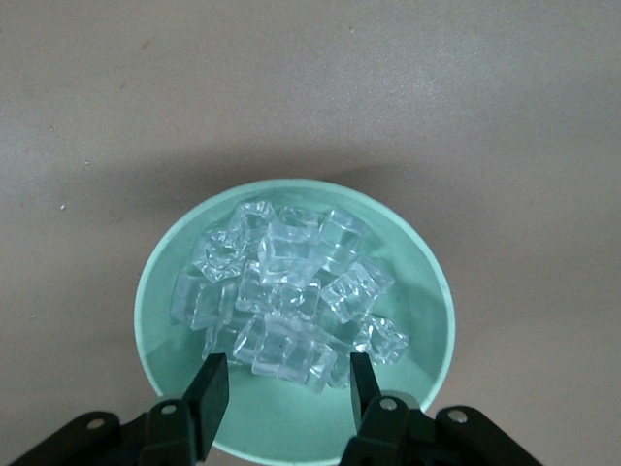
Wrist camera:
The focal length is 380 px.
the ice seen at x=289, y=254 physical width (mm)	29
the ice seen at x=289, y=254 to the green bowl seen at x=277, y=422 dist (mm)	88
